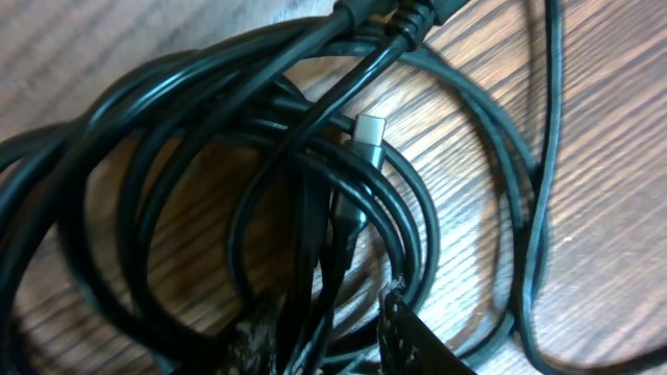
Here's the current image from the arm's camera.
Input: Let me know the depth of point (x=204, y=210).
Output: 10.2 centimeters
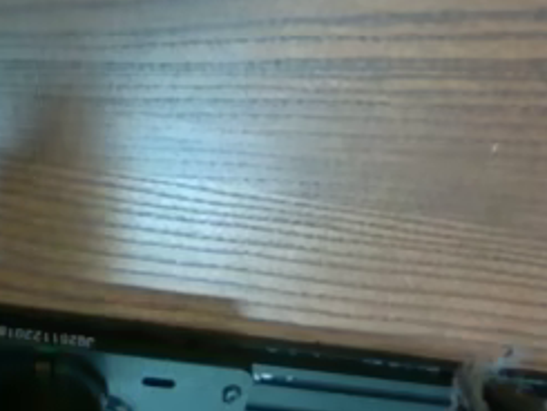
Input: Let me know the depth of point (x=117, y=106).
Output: 29.0 centimeters
